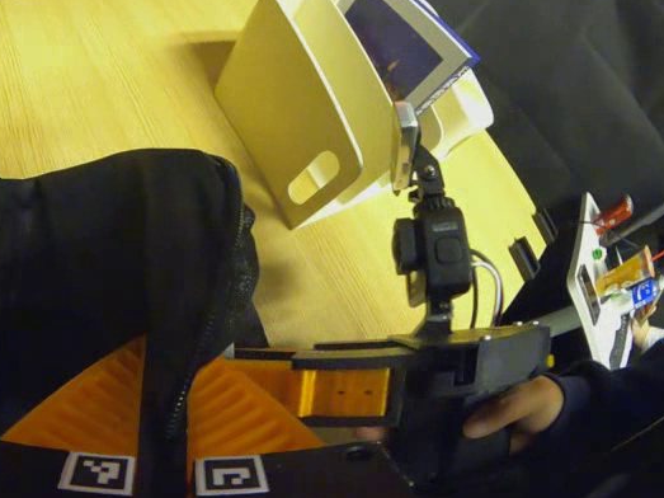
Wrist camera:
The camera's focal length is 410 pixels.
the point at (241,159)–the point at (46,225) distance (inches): 9.9
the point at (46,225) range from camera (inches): 8.7
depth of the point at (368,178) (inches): 17.9
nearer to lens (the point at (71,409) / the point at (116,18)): point at (71,409)
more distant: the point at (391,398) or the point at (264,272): point at (264,272)
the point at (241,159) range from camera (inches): 17.1
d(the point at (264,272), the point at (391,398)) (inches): 9.8
